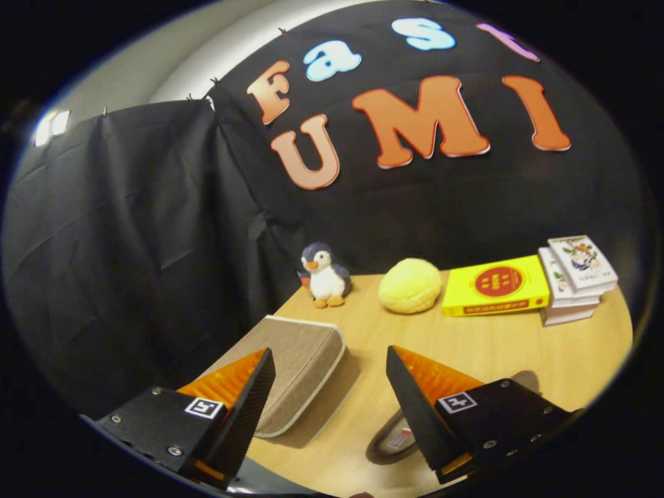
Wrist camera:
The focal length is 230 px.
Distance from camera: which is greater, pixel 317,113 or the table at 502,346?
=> Pixel 317,113.
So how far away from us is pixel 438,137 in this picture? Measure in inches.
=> About 22.2 inches.
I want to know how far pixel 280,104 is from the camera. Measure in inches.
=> About 30.9 inches.
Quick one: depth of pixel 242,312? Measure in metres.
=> About 1.015 metres.
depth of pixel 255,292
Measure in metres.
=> About 1.068 metres.
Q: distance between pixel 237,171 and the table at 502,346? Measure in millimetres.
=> About 1339 millimetres.
